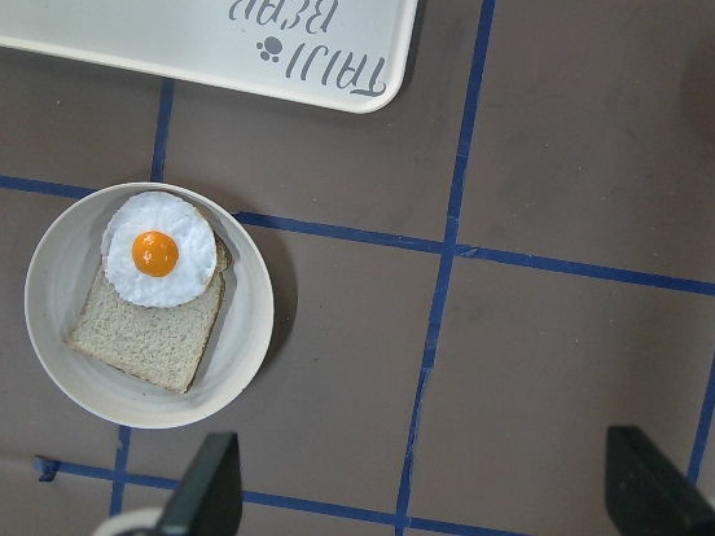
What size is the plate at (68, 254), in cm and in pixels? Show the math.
Real span ≈ 19.7 cm
Edges: (25, 305), (272, 305)
Apparent span = 272 - 25 = 247 px
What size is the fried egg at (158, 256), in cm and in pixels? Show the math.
Real span ≈ 8.9 cm
Edges: (153, 192), (163, 306)
Apparent span = √((163 - 153)² + (306 - 192)²) = 114 px
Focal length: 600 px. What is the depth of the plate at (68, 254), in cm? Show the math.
Distance from the camera = focal length · real span / apparent span = 600 · 19.7 / 247 = 47.9 cm
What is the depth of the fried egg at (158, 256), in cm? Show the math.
Distance from the camera = focal length · real span / apparent span = 600 · 8.9 / 114 = 46.8 cm
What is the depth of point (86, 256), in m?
0.491
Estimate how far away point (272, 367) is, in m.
0.507
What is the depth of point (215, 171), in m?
0.491
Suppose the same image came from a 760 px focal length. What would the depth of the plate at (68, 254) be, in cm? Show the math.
Distance from the camera = focal length · real span / apparent span = 760 · 19.7 / 247 = 60.6 cm
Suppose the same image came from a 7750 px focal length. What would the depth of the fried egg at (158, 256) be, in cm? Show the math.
Distance from the camera = focal length · real span / apparent span = 7750 · 8.9 / 114 = 605.0 cm
